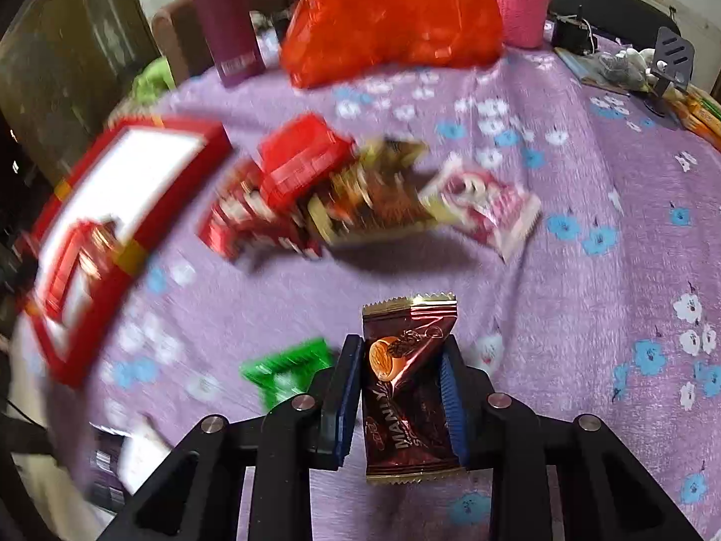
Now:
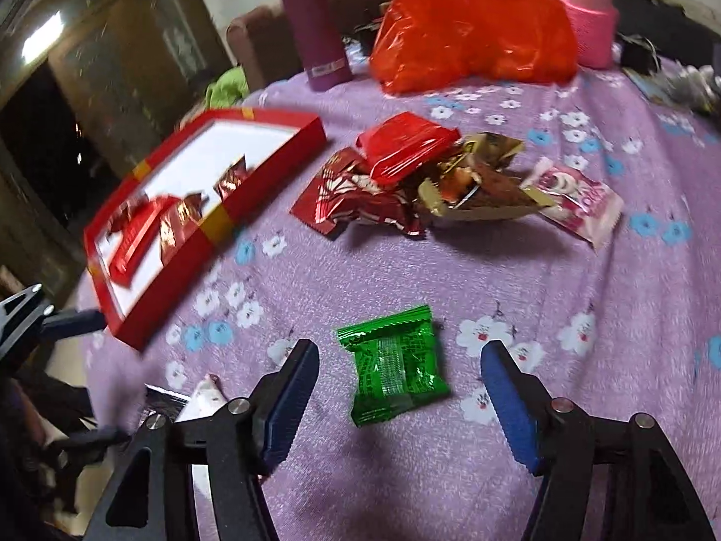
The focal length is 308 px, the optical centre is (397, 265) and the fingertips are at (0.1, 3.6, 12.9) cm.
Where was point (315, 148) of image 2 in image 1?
[220, 158]
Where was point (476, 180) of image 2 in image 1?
[365, 200]
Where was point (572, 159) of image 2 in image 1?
[486, 154]
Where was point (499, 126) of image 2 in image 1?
[408, 121]
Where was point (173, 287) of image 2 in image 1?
[99, 322]
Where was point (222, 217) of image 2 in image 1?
[133, 245]
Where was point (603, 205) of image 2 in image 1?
[515, 213]
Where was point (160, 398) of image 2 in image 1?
[105, 435]
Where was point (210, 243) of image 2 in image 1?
[124, 273]
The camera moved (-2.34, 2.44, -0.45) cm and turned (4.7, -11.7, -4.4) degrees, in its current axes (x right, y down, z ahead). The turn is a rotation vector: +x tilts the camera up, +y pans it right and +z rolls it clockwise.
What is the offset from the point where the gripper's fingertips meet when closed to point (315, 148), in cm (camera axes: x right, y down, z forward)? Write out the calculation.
Match in image 1: (220, 158)
Lens distortion: too large to triangulate
Depth ≈ 26.8 cm
Right of the camera ≈ -7.7 cm
Down from the camera ≈ -11.0 cm
From the fingertips = (right, down, depth) - fingertips = (-7.7, -11.0, 26.8) - (0.1, 3.6, 12.9) = (-7.8, -14.6, 13.9) cm
Between the fingers? no
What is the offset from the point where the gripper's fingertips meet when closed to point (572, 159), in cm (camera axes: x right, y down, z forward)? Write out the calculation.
Match in image 1: (486, 154)
Lens distortion: too large to triangulate
Depth ≈ 19.7 cm
Right of the camera ≈ 13.3 cm
Down from the camera ≈ -8.1 cm
From the fingertips = (right, down, depth) - fingertips = (13.3, -8.1, 19.7) - (0.1, 3.6, 12.9) = (13.2, -11.7, 6.8) cm
Between the fingers? no
